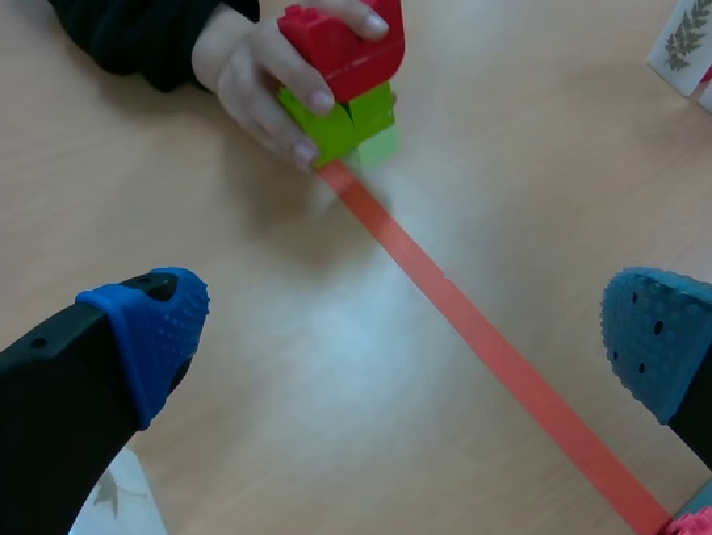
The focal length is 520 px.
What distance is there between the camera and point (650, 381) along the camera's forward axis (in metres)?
0.095

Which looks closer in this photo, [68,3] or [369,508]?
[369,508]

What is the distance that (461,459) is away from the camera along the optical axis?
0.255 meters

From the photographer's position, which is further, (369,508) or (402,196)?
(402,196)

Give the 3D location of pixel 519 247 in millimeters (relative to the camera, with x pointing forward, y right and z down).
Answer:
(326, 104, -13)

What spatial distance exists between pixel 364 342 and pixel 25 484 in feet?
0.748

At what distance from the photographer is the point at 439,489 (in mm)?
247

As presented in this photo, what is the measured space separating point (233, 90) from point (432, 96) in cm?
16.9

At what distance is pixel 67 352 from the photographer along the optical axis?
7.4 cm

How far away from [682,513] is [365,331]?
0.582 ft

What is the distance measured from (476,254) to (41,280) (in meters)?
0.268

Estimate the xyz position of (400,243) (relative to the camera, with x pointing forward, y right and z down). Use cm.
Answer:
(32.9, 2.8, -1.5)

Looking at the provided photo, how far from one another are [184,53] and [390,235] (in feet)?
0.666

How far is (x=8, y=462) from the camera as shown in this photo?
0.066m

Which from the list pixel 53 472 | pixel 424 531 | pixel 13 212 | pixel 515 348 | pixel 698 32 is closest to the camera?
pixel 53 472

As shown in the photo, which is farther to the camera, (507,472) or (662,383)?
(507,472)

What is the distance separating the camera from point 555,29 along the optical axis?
1.511 feet

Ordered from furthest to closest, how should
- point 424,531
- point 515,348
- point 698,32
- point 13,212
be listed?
1. point 698,32
2. point 13,212
3. point 515,348
4. point 424,531

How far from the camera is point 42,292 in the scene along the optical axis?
31.1 centimetres

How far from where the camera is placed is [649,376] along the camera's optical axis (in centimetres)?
9.5

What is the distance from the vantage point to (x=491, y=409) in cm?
26.8

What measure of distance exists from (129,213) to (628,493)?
0.333 metres

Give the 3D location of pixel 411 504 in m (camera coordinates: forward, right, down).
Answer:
(0.243, 0.026, 0.112)
